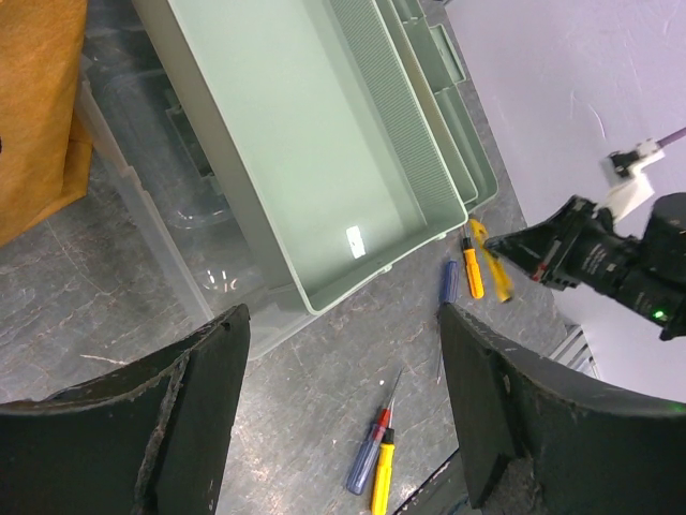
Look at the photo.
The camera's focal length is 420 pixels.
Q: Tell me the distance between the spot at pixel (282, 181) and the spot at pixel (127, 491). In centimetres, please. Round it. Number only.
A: 24
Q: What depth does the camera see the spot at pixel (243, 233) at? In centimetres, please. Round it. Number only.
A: 26
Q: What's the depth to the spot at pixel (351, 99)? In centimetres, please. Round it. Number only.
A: 35
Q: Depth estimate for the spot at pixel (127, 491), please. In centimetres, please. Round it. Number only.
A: 7
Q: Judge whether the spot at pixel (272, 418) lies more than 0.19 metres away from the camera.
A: yes
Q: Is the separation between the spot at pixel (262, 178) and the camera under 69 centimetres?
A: yes
